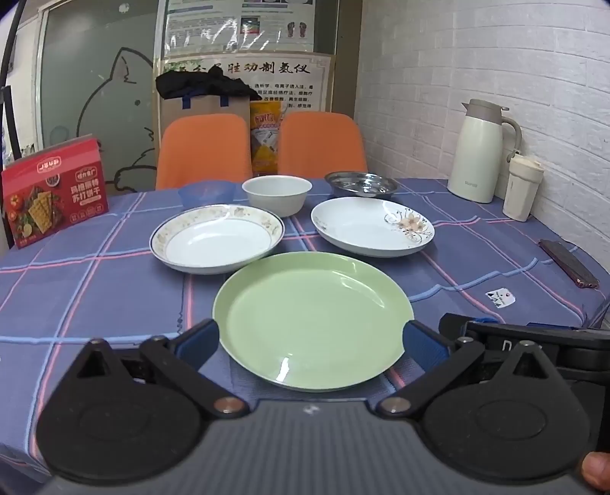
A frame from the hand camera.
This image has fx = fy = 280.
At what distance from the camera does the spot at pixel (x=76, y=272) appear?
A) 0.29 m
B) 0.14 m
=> A) 0.29 m
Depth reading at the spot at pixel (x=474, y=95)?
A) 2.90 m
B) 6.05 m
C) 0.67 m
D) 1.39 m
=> C) 0.67 m
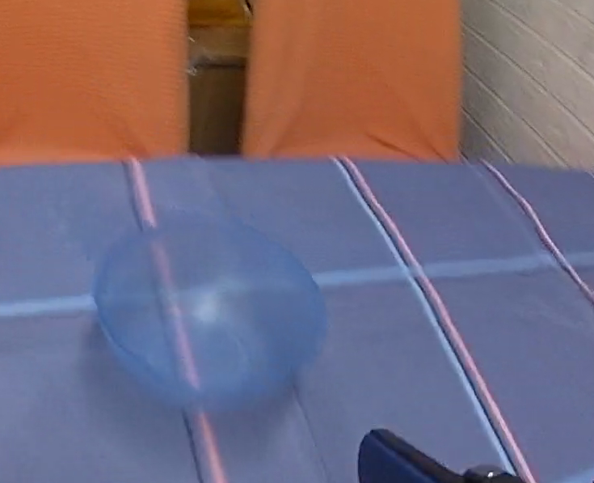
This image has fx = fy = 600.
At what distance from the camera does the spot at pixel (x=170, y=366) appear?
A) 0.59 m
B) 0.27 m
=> B) 0.27 m
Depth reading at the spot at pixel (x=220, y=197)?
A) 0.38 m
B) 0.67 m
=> A) 0.38 m
